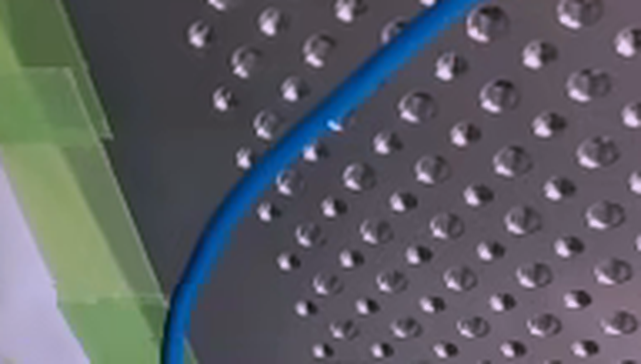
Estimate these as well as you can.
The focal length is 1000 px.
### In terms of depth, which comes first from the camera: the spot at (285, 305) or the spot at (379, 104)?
Looking at the spot at (285, 305) and the spot at (379, 104), what sits nearer the lens is the spot at (379, 104).

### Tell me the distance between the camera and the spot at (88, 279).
From the look of it, the spot at (88, 279) is 33.4 cm from the camera.

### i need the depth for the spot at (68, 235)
The distance from the camera to the spot at (68, 235) is 32.3 cm.

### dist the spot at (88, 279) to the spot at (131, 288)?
Between the spot at (88, 279) and the spot at (131, 288), the distance is 1.6 cm.

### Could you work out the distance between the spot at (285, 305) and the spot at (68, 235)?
The vector from the spot at (285, 305) to the spot at (68, 235) has a length of 7.5 cm.

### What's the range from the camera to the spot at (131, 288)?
The z-distance from the camera to the spot at (131, 288) is 33.3 cm.

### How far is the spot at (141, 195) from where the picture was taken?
The distance between the lens and the spot at (141, 195) is 30.5 cm.

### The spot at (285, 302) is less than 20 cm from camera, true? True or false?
False.

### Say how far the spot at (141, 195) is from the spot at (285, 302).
The direct distance between the spot at (141, 195) and the spot at (285, 302) works out to 5.8 cm.

